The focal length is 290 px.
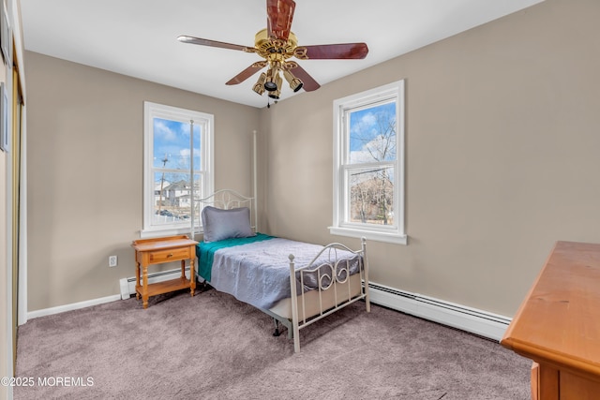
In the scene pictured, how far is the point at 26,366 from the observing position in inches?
77.0

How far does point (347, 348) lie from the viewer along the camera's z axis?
218 centimetres

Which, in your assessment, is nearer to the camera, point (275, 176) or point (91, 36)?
point (91, 36)

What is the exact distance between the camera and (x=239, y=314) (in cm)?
280

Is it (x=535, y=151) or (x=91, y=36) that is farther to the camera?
(x=91, y=36)

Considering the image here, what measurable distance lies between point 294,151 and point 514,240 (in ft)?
8.67

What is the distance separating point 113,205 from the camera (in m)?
3.20

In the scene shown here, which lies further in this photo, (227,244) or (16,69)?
(227,244)

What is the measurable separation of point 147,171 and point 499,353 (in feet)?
12.4

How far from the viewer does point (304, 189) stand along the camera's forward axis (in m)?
3.85

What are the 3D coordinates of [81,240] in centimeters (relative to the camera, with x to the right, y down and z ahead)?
(-227, 42, 299)

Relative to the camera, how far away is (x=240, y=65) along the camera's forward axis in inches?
120

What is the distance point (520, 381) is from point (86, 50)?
4293 millimetres

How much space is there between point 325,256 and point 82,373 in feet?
6.43

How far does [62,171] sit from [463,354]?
388cm

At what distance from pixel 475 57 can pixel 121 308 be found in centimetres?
402

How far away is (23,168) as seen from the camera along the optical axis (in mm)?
2527

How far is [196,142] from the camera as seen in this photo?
3914 mm

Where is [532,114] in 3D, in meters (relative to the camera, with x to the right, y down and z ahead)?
(1.70, -0.62, 2.10)

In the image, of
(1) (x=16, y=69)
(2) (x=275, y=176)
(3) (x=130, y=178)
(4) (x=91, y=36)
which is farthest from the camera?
(2) (x=275, y=176)

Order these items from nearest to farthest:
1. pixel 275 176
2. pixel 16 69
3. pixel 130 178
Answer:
pixel 16 69 → pixel 130 178 → pixel 275 176

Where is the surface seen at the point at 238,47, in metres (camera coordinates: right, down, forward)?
(-0.40, -1.00, 1.88)

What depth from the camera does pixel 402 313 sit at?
9.12 feet
